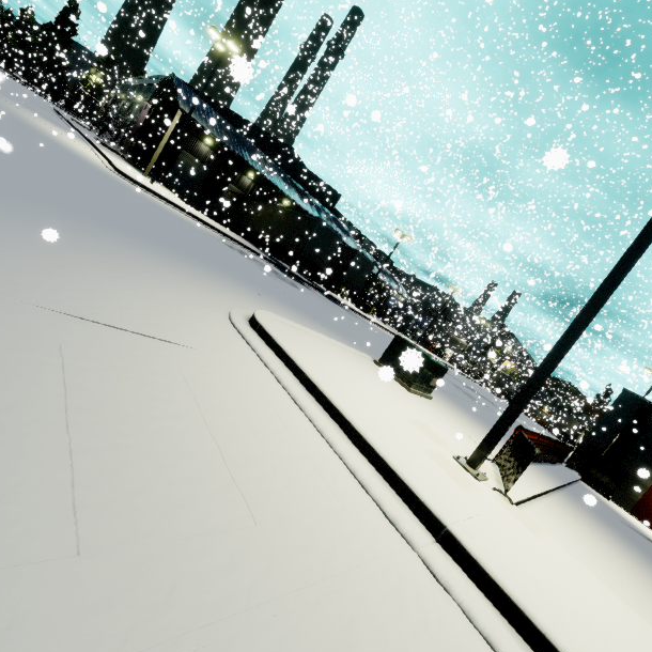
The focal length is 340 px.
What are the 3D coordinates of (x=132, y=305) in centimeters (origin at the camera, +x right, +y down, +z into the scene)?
(-244, -27, 433)

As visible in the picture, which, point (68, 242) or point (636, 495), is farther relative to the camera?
point (636, 495)

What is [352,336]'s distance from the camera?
15187 millimetres

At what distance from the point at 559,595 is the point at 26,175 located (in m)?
10.8

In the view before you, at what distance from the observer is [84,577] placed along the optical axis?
4.99ft

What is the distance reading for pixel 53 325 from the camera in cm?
300

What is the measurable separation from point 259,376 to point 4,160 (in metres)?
7.33

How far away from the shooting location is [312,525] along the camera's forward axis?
2665mm

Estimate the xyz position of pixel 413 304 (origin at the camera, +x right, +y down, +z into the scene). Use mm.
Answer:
(15954, -4085, 62256)

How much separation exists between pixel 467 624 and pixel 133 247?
298 inches

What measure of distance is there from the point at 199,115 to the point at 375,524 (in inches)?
1202

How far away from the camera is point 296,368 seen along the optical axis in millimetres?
5354

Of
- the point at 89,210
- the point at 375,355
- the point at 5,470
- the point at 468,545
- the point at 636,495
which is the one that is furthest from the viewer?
the point at 636,495

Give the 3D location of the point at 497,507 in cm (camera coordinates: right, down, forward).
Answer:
(243, 255, 483)

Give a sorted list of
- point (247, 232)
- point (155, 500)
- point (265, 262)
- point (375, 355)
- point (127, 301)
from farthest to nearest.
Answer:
point (247, 232)
point (265, 262)
point (375, 355)
point (127, 301)
point (155, 500)

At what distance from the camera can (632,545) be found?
9.24 metres

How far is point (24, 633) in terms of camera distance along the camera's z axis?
128 cm

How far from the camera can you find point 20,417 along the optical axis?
2.04 meters

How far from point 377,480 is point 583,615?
7.59 feet

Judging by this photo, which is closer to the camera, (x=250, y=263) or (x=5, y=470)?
(x=5, y=470)

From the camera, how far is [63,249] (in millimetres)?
4641

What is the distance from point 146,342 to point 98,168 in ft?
52.7

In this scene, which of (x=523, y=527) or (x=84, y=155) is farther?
(x=84, y=155)
